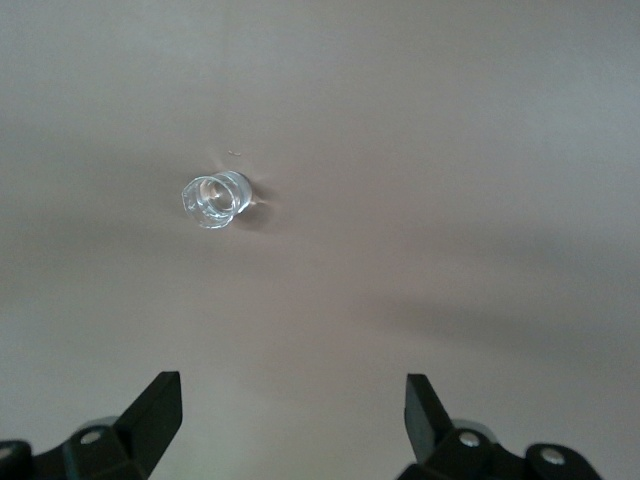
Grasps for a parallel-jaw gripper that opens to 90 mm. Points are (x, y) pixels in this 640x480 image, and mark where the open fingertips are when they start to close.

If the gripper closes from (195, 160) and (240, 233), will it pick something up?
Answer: Yes

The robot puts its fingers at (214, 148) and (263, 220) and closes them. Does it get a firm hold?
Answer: No

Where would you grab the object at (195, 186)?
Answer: [[200, 164], [236, 230]]

